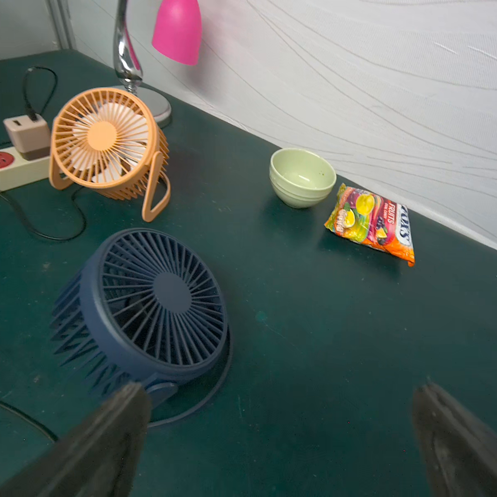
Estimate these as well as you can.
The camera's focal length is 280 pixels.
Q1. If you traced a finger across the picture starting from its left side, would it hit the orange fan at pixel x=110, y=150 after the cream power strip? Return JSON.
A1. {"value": "yes"}

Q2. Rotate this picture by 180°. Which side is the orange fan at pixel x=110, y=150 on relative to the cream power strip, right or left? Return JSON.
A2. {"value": "left"}

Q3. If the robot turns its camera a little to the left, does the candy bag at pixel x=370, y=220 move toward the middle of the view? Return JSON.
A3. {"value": "no"}

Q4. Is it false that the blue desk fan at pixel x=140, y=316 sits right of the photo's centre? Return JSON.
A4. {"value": "yes"}

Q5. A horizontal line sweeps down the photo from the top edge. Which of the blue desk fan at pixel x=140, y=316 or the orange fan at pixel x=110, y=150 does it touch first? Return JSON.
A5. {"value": "the orange fan"}

